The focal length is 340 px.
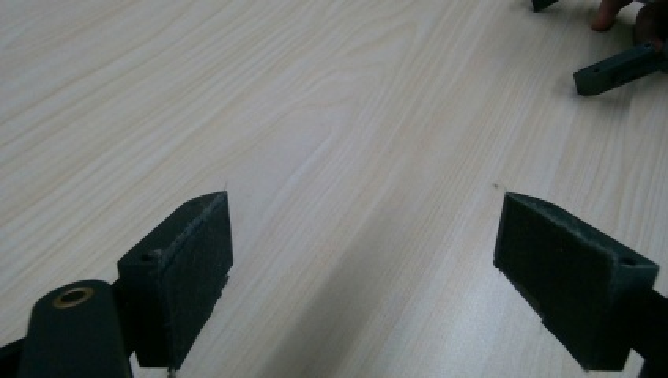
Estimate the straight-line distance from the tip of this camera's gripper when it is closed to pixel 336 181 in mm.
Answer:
72

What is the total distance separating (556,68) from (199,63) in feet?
0.83

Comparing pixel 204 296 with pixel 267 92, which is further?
pixel 267 92

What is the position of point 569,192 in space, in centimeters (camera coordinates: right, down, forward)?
(13.7, 0.2, 19.8)

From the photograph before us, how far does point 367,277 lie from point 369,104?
0.11 metres

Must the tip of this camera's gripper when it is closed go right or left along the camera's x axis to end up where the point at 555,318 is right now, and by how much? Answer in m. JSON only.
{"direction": "right", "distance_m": 0.040}

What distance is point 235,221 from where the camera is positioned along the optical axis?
167 millimetres

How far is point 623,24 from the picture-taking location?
0.944 ft

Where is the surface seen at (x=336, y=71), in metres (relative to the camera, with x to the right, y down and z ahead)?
(0.001, -0.077, 0.225)

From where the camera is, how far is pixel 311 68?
22.3 centimetres

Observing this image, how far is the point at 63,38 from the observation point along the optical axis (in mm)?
213

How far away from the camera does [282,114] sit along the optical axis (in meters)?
0.20

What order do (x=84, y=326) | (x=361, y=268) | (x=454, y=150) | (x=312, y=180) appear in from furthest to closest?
(x=454, y=150), (x=312, y=180), (x=361, y=268), (x=84, y=326)

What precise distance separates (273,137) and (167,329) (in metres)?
0.14

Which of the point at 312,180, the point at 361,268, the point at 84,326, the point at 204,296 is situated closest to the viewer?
the point at 84,326

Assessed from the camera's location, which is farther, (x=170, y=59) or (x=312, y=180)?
(x=170, y=59)

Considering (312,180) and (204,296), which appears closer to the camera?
(204,296)

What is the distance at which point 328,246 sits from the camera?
0.17 metres

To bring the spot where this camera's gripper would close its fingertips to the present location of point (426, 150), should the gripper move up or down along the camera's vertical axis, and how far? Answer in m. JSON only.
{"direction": "up", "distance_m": 0.030}

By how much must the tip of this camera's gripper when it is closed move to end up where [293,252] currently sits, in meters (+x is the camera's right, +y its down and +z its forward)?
(-0.029, 0.023, 0.049)

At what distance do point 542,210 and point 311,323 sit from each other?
0.10 meters

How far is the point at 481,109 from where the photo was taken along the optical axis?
222mm

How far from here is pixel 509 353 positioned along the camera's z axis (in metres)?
0.15

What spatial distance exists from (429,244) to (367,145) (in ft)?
0.21

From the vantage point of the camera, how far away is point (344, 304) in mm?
154

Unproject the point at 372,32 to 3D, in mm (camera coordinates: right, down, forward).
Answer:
(28, -115, 249)

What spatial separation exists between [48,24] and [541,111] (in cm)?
32.6
